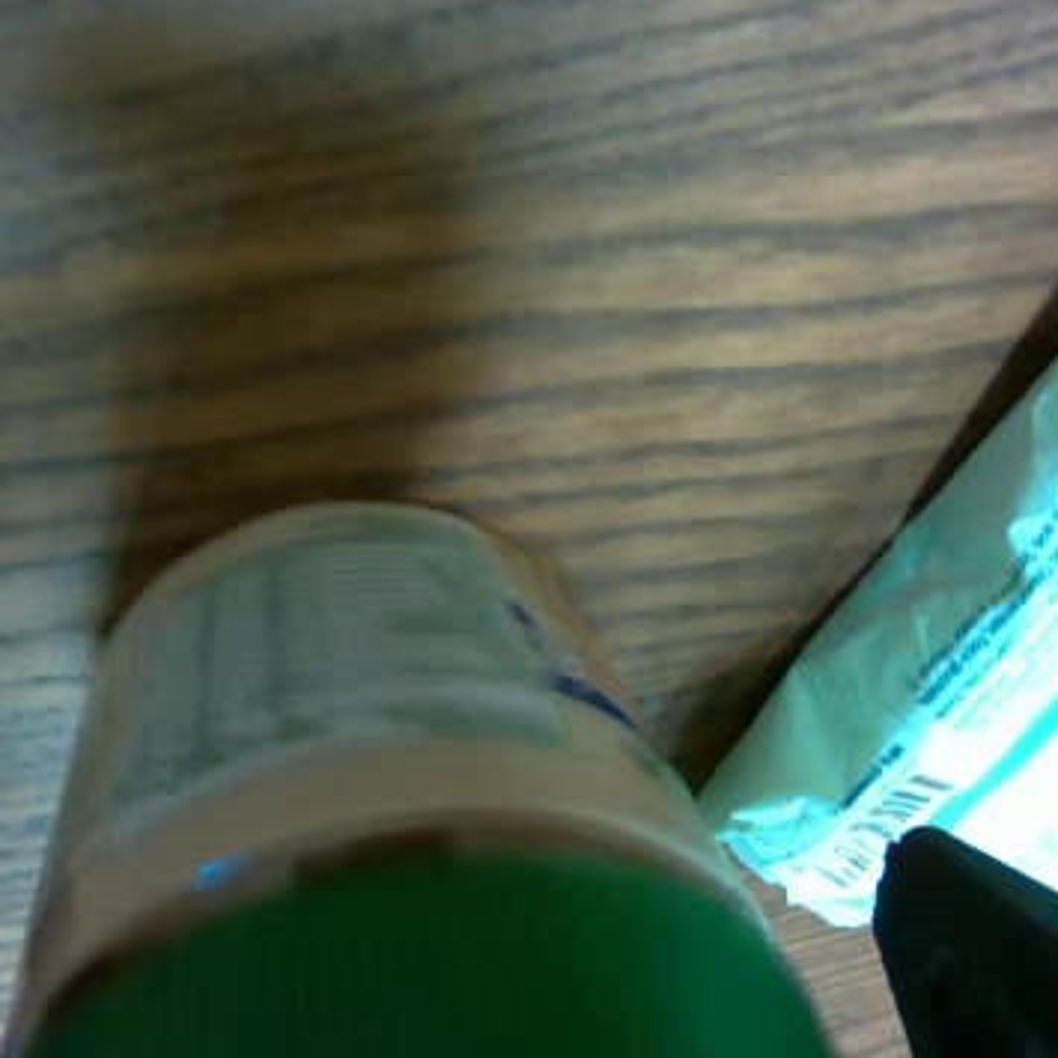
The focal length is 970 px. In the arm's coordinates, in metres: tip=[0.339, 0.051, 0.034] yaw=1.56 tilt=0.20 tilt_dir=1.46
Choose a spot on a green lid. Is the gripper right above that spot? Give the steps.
Green lid: at (403, 984)
Going straight down, the gripper lands at: (365, 653)
Gap right in the picture ≈ -0.006 m, after correcting for the viewing angle (in raw pixels, the point is right of the landing spot)
Gap up in the picture ≈ 0.022 m, after correcting for the viewing angle (in raw pixels, the point is below the landing spot)
Picture right, in the arm's axes = (cos(yaw), sin(yaw)) = (cos(1.56), sin(1.56)) = (0.011, 1.000)
Picture up, in the arm's axes = (-sin(yaw), cos(yaw)) = (-1.000, 0.011)
Move = gap right * picture right + gap up * picture up = -0.006 * (0.011, 1.000) + 0.022 * (-1.000, 0.011) = (-0.022, -0.006) m
Target = tip + move = (0.339, 0.051) + (-0.022, -0.006) = (0.317, 0.045) m
Length of the move = sqrt((-0.022)^2 + (-0.006)^2) = 0.023 m
Lined up (within 0.02 m)? 0.023 >= 0.02, so no
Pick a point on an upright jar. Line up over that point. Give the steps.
Upright jar: at (341, 728)
Going straight down, the gripper lands at: (365, 653)
Gap right in the picture ≈ -0.007 m
Gap up in the picture ≈ 0.023 m, after correcting for the viewing angle (in raw pixels, the point is below the landing spot)
Picture right, in the arm's axes = (cos(yaw), sin(yaw)) = (cos(1.56), sin(1.56)) = (0.011, 1.000)
Picture up, in the arm's axes = (-sin(yaw), cos(yaw)) = (-1.000, 0.011)
Move = gap right * picture right + gap up * picture up = -0.007 * (0.011, 1.000) + 0.023 * (-1.000, 0.011) = (-0.023, -0.007) m
Target = tip + move = (0.339, 0.051) + (-0.023, -0.007) = (0.316, 0.044) m
Length of the move = sqrt((-0.023)^2 + (-0.007)^2) = 0.024 m
Lined up before the move (within 0.02 m)? 0.024 >= 0.02, so no
